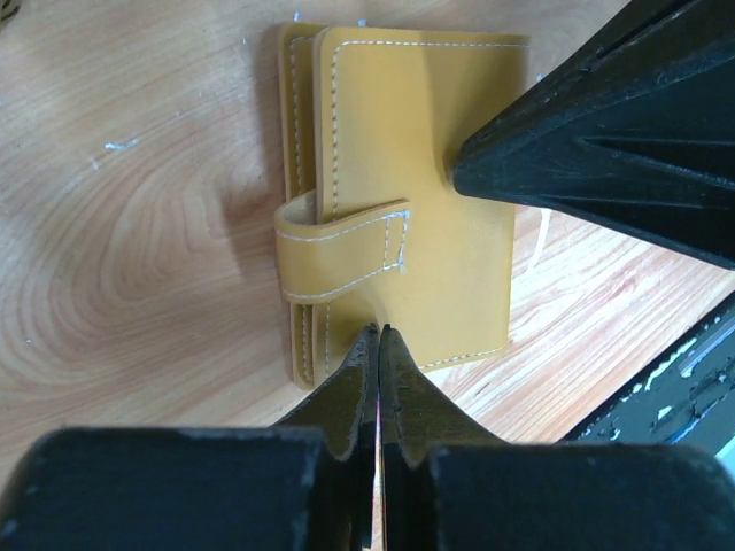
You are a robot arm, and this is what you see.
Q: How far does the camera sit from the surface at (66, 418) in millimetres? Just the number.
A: 128
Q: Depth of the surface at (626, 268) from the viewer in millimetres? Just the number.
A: 221
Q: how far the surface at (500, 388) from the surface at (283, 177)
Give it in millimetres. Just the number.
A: 128
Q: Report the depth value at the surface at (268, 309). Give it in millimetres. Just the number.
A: 145
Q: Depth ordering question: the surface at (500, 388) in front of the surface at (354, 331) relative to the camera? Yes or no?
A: No
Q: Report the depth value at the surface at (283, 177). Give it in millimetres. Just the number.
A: 136
